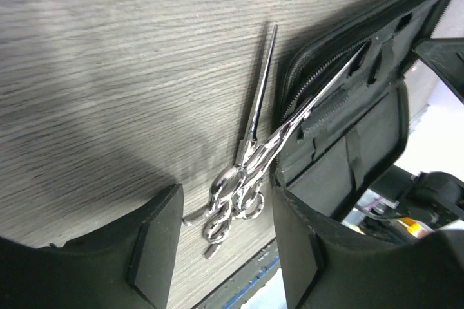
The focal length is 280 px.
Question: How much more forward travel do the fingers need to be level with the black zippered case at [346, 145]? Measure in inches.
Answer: About 5.0 in

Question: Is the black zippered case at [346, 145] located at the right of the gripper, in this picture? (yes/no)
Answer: Yes

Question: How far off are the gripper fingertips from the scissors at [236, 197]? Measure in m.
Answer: About 0.041 m

